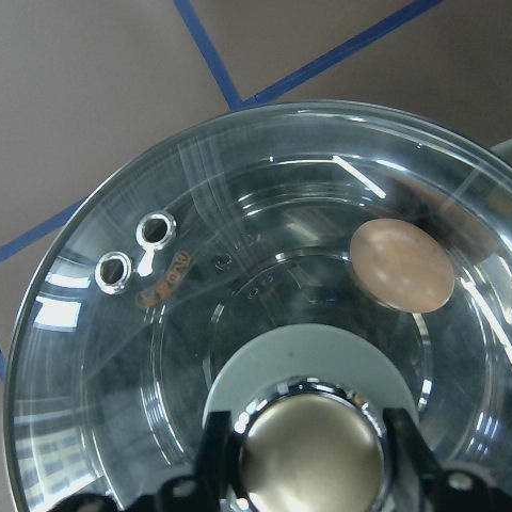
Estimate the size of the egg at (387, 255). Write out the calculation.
Physical size ≈ 5.7 cm
Endpoints: (355, 231), (446, 300)
Size in the image = sqrt((446 - 355)^2 + (300 - 231)^2) = 114 px
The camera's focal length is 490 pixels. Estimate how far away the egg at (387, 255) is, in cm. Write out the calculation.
Depth = focal length * physical size / size in the image = 490 * 5.7 / 114 = 24.5 cm
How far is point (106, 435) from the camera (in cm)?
22.6
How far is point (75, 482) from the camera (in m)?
0.212
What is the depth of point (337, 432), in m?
0.137
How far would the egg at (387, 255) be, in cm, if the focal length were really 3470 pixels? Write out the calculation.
Depth = focal length * physical size / size in the image = 3470 * 5.7 / 114 = 173.5 cm
